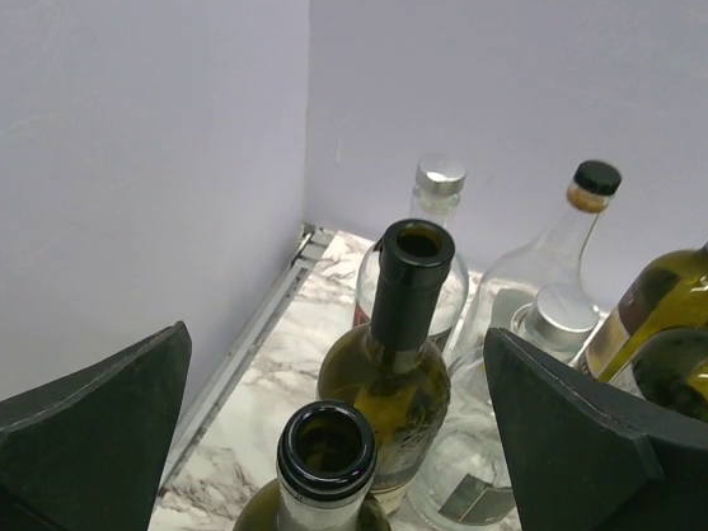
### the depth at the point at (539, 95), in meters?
I'd estimate 0.464 m.

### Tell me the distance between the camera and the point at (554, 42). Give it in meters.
0.431 m from the camera.

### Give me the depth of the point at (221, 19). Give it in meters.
It's roughly 0.344 m from the lens.

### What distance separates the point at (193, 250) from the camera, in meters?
Depth: 0.402 m.

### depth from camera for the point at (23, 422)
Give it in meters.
Depth: 0.078 m.

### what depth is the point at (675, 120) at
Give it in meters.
It's about 0.435 m away.

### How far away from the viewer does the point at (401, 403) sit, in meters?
0.246 m from the camera.

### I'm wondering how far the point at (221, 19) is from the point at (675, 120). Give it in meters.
0.387 m or so.

